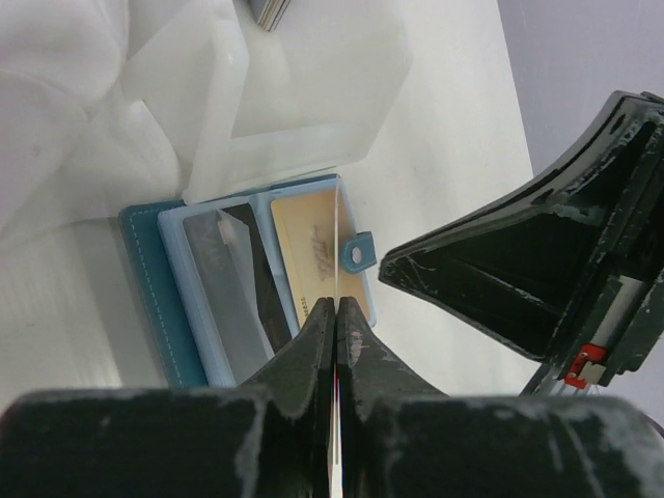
pixel (103, 220) depth (from camera):
18.8 cm.
deeper object, pixel (275, 349) vs pixel (243, 59):
Pixel (275, 349).
range to pixel (445, 367):
36.6 cm.
pixel (66, 411) camera depth:
3.3 cm.
